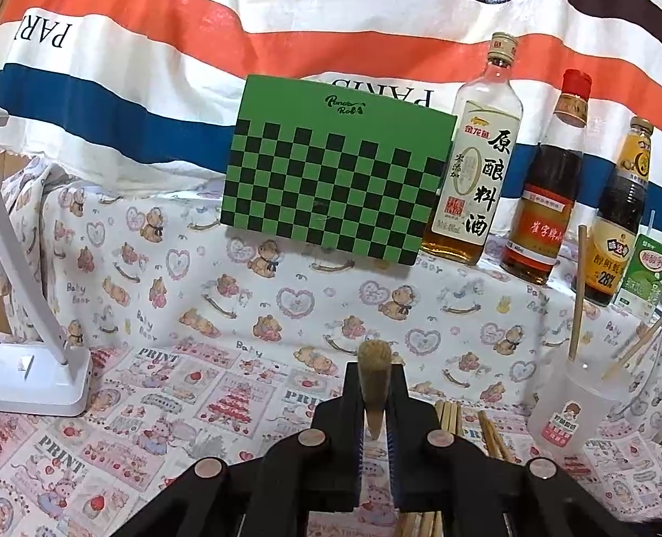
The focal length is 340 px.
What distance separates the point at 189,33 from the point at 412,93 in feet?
0.871

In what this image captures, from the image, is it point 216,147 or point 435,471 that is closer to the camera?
point 435,471

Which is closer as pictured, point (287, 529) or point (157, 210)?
point (287, 529)

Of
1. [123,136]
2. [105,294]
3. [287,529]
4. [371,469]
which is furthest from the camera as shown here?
[105,294]

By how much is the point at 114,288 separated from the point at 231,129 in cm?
22.8

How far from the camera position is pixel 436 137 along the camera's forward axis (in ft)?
0.777

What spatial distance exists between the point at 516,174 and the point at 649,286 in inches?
9.83

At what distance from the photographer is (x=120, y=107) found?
0.929 ft

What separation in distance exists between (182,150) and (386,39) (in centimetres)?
25.0

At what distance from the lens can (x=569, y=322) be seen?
11.73 inches

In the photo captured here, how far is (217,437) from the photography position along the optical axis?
229mm

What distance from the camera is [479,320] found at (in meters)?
0.308

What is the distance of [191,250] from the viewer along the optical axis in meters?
0.311

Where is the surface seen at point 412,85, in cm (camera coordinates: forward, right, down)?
(35.6, 9.3, -22.6)

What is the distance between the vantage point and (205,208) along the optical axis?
1.018ft

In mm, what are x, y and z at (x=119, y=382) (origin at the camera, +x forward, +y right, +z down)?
(267, -212, 106)

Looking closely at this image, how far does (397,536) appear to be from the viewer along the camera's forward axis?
168mm

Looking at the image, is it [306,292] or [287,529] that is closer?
[287,529]

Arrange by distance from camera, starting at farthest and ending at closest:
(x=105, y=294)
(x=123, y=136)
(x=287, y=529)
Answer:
(x=105, y=294), (x=123, y=136), (x=287, y=529)

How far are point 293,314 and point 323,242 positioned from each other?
8.5cm

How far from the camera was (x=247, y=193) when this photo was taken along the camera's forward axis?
0.884ft

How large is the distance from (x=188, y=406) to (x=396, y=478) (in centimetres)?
24.3

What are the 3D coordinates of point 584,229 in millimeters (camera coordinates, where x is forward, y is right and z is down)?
(219, 209, -36)
